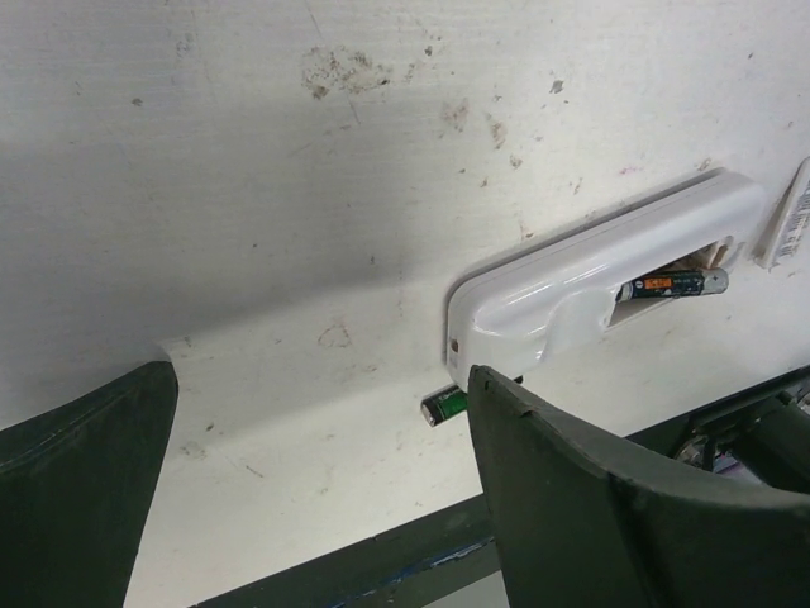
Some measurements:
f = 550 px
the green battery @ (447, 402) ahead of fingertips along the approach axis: 2.8 cm
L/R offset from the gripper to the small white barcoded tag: right by 21.6 cm
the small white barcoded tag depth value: 25.4 cm
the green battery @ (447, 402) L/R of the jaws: right
